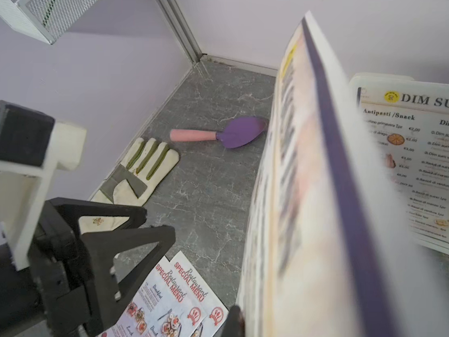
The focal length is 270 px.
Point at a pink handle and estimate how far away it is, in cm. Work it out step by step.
Location: (178, 134)
Endpoints: (170, 135), (216, 135)
Size in the image = 216 − 170 = 46 px
True size ≈ 10.2 cm
Distance = focal length × true size ÷ size in the image = 270 × 10.2 ÷ 46 = 59.9 cm
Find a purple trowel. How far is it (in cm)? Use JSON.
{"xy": [243, 129], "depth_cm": 56.4}
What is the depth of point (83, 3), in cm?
41.5
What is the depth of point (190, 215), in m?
0.512
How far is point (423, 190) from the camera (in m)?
0.314
